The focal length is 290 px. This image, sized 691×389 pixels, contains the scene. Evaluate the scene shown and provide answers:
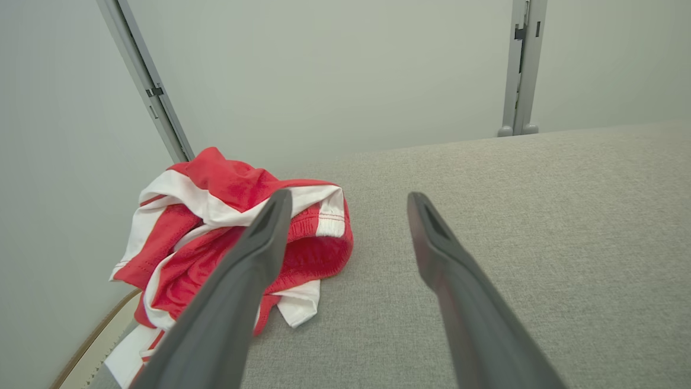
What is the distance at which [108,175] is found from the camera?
603 mm

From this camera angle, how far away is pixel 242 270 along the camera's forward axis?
0.074 meters

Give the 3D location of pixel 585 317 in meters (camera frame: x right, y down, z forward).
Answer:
(0.177, 0.091, 0.211)

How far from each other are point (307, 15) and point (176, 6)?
1.124 ft

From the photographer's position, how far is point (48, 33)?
19.32 inches

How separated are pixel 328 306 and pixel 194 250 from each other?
4.80 inches

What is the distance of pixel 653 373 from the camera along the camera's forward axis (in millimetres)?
177

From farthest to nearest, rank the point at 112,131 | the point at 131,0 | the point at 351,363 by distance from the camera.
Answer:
the point at 131,0
the point at 112,131
the point at 351,363

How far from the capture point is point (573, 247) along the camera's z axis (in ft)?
0.850

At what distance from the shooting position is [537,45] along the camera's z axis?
0.703 m

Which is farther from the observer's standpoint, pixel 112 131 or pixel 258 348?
pixel 112 131

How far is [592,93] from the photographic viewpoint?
0.747 m

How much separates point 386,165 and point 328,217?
9.22 inches

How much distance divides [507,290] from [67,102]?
2.535 feet

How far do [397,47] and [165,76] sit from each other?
25.92 inches

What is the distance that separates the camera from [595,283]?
22.9cm

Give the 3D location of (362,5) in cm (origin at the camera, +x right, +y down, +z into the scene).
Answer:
(4.3, -46.3, 68.8)

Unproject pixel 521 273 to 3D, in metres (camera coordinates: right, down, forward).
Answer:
(0.151, 0.068, 0.249)

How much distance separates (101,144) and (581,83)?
1159 mm

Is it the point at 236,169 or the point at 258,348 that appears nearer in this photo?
the point at 258,348

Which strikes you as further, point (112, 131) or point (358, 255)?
point (112, 131)

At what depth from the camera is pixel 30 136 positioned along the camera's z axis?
1.505 feet

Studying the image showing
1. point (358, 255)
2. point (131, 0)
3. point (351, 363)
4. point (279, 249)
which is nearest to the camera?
point (279, 249)
